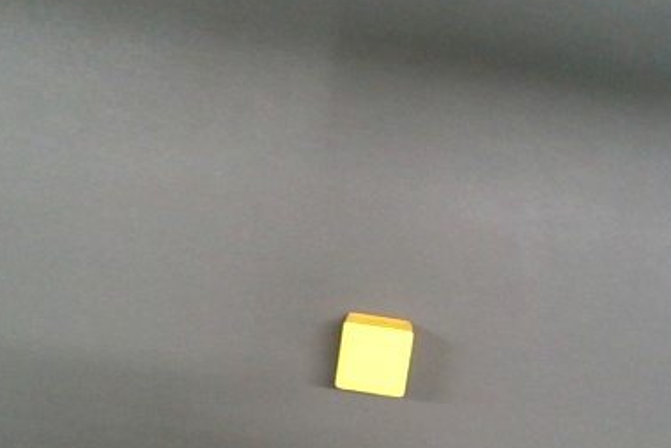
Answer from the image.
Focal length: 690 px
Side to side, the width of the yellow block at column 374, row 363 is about 5 cm.
